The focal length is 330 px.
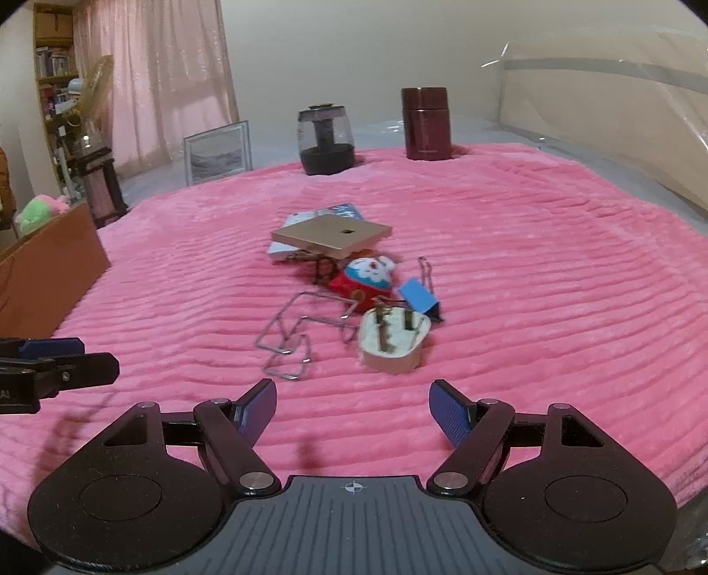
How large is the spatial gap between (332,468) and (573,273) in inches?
11.85

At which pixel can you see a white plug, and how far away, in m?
(394, 343), 0.223 m

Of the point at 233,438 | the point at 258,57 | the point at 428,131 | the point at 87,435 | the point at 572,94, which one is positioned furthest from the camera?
the point at 258,57

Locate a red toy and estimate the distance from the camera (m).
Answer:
(365, 281), 0.262 m

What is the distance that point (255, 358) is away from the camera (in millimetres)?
248

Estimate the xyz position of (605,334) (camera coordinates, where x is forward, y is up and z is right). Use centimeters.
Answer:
(21.7, -2.5, 21.6)

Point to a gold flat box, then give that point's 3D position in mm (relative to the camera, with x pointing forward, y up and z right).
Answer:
(332,237), at (301, 62, -14)

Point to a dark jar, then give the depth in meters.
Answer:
(326, 139), 0.667 meters

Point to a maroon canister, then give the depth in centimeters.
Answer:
(426, 124), 65.3 centimeters

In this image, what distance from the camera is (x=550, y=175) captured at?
53.5 cm

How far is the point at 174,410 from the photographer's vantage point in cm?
20.6

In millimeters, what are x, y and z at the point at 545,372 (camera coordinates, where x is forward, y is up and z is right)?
(202, -48, 140)

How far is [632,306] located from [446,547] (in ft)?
1.07

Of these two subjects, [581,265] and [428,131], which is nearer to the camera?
[581,265]

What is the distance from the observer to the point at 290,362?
0.24 m

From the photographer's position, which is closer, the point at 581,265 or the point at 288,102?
the point at 581,265

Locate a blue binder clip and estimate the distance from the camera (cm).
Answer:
(419, 301), 25.7 cm

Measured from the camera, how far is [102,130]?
1699 millimetres

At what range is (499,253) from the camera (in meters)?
0.33

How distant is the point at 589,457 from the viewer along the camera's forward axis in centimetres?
5.5

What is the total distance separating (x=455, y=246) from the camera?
1.168 ft

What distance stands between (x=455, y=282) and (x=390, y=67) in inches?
53.28

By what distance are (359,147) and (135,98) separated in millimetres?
1949
